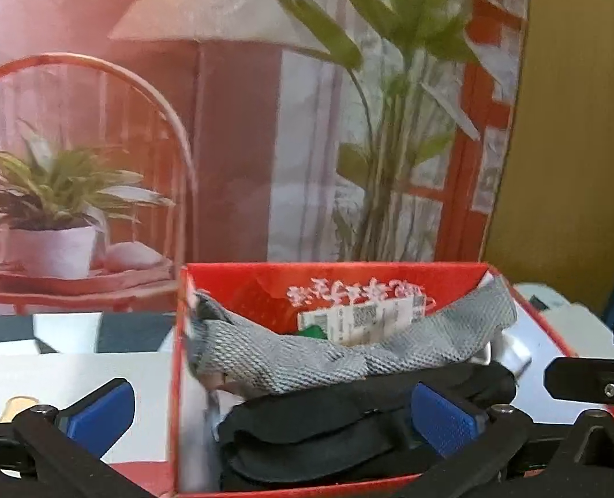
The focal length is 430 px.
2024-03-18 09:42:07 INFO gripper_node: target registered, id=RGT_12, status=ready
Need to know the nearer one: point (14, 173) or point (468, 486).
Point (468, 486)
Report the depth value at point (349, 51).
Around 53.3 cm
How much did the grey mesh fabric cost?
Can't tell from the photo.
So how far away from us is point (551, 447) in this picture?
Around 8.0 cm
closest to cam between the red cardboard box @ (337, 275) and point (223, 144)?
The red cardboard box @ (337, 275)
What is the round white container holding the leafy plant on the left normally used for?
It is a pot, normally used for growing a plant in.
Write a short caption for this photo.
A gripper reaches towards an open red box holding grey mesh and black fabric, in front of a backdrop with plants and a chair.
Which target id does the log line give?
The log line gives the target id RGT_12.
